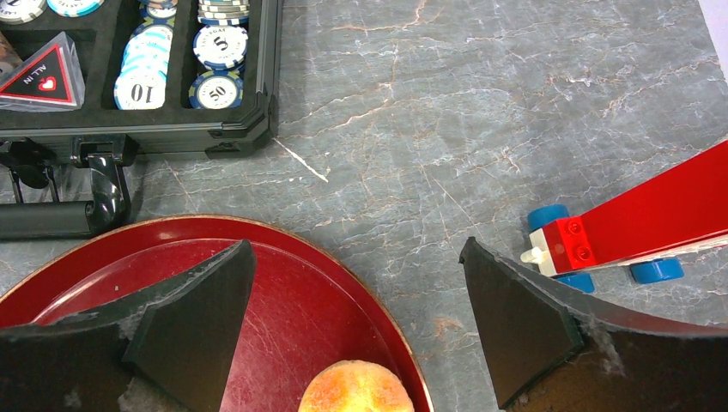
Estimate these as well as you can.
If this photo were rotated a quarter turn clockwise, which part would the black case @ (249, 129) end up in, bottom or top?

top

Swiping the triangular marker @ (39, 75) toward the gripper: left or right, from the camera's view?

right

